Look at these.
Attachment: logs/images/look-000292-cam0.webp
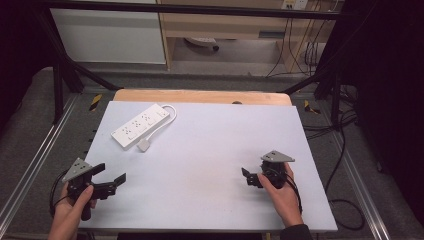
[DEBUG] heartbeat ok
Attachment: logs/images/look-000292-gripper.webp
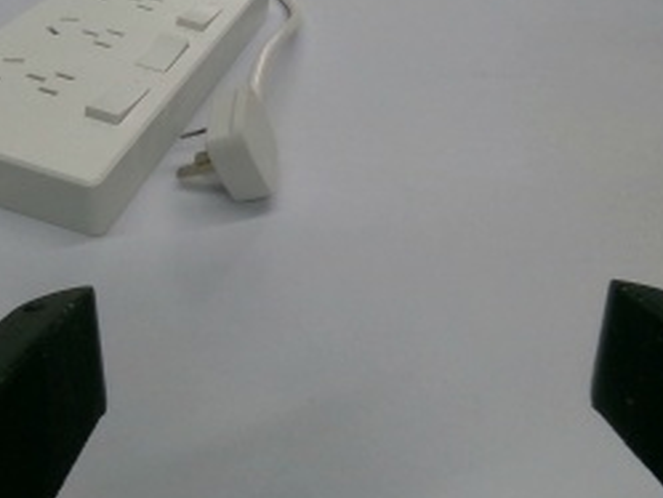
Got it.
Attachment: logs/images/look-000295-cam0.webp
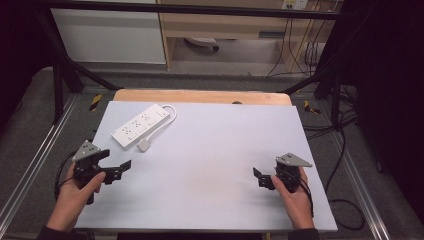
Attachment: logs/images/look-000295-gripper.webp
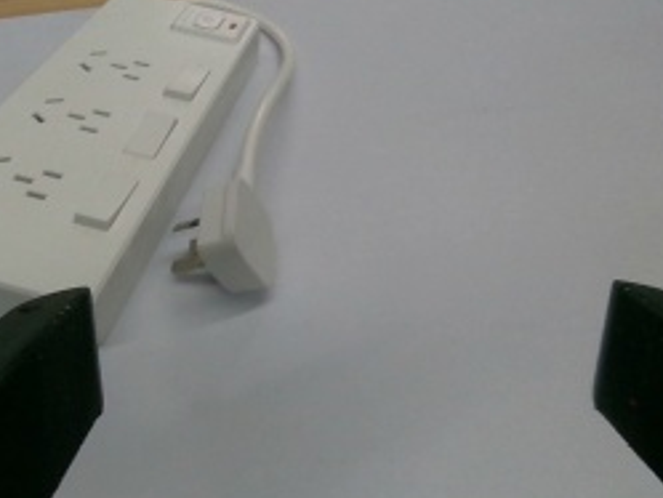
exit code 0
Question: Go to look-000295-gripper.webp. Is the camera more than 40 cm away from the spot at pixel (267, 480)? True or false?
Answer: false

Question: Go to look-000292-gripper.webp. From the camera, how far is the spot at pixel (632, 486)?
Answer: around 18.1 cm

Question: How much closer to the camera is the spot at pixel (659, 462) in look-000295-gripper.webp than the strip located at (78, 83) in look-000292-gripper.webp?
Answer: 14.1 cm

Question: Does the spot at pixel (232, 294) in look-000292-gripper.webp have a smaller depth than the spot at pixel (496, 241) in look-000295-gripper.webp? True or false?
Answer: true

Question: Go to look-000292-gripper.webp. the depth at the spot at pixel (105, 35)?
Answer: around 25.8 cm

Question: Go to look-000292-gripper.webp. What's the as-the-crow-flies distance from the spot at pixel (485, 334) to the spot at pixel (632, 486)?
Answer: around 6.5 cm

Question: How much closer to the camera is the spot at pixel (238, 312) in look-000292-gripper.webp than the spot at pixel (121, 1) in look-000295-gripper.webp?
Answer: 12.8 cm

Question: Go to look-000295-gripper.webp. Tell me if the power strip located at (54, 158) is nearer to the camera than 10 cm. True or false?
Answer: false

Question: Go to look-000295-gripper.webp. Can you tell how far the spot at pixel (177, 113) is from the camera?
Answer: around 26.4 cm

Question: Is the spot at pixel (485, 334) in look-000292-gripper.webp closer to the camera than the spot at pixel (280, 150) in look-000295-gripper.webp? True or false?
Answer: true

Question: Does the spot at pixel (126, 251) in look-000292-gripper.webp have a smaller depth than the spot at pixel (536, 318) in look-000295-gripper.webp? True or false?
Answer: true

